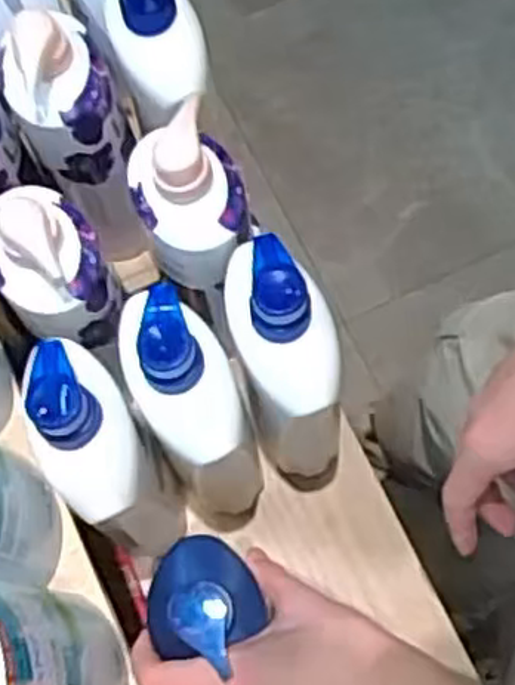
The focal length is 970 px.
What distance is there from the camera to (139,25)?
0.631 m

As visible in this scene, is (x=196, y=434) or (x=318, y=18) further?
(x=318, y=18)

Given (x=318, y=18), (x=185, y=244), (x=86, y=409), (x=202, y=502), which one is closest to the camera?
(x=86, y=409)

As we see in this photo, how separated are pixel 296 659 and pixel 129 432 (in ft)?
0.537

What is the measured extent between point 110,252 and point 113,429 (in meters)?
0.265

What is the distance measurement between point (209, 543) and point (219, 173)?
0.225 m

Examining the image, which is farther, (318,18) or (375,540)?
(318,18)

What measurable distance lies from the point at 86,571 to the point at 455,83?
4.448 ft

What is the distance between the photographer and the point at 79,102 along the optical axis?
641mm

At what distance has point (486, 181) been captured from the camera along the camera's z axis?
1704mm

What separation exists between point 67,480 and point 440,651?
316mm

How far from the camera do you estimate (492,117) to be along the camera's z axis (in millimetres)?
1738

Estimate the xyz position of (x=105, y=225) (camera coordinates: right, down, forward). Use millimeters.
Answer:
(-123, -94, 794)

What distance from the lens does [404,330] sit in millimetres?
1564

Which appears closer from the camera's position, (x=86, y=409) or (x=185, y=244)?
(x=86, y=409)

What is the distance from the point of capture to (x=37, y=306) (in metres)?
0.598

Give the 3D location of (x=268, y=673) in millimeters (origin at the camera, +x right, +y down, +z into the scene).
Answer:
(6, 178, 519)

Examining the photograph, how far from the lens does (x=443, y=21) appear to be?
1771 millimetres

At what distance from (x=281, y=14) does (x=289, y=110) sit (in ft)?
0.648

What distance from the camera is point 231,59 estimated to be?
171.1 centimetres

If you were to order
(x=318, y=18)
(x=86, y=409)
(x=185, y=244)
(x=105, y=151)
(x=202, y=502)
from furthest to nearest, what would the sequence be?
1. (x=318, y=18)
2. (x=202, y=502)
3. (x=105, y=151)
4. (x=185, y=244)
5. (x=86, y=409)

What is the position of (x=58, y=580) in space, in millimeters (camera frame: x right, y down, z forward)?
(-126, 152, 620)

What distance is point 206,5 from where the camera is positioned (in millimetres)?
1770
